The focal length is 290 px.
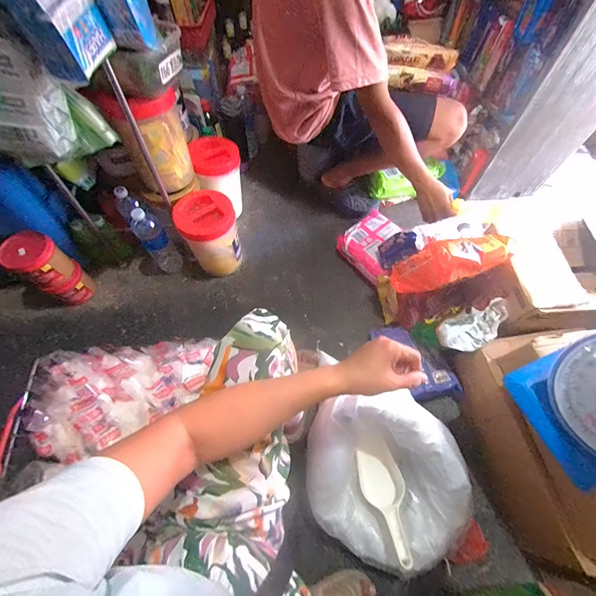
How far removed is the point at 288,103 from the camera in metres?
0.816

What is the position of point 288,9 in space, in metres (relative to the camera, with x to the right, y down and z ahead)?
(-0.020, -0.618, 0.629)

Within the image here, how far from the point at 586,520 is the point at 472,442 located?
24.1 cm

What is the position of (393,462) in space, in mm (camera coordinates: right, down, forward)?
(208, 360, 640)

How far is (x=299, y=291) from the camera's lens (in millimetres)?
980

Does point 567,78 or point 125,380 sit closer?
point 125,380

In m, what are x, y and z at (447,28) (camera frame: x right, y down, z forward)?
(0.545, -0.981, 1.069)

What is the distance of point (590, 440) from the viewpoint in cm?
46.3

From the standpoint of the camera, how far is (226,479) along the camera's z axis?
0.374m

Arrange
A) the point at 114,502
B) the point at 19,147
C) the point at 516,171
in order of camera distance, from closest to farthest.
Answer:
the point at 114,502
the point at 19,147
the point at 516,171

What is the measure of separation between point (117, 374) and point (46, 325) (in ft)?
1.888

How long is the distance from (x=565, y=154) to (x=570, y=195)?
0.237 meters

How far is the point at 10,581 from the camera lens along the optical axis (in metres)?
0.143

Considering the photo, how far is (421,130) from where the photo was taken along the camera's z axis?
2.803 ft

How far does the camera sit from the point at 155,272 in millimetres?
990

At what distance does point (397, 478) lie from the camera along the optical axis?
62.2 centimetres

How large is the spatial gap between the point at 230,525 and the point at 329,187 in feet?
3.478

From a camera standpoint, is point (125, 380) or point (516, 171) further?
point (516, 171)

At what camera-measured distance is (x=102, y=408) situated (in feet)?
2.040

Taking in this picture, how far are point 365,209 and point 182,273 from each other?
690 millimetres

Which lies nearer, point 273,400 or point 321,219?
point 273,400

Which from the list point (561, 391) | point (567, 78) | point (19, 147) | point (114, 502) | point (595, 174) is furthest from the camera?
point (595, 174)

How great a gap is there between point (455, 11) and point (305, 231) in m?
0.913
